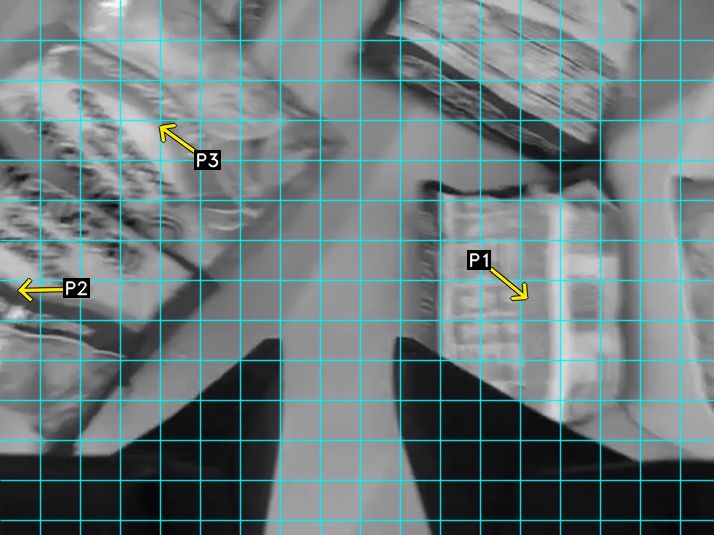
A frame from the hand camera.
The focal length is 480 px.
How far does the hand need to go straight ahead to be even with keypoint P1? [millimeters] Ignoring sideways offset, keypoint P1 is ahead of the fingertips along the gripper's axis by 124 mm.
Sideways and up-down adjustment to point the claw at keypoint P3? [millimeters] The planar move that aligns the end effector with keypoint P3 is 70 mm left and 43 mm up.
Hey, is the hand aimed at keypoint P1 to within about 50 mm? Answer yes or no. no
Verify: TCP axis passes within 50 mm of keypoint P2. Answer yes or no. no
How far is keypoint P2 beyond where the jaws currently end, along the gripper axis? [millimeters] The approach-axis offset between the TCP and keypoint P2 is 102 mm.
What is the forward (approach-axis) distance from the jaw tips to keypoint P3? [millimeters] The along-axis distance from the fingertips to keypoint P3 works out to 132 mm.
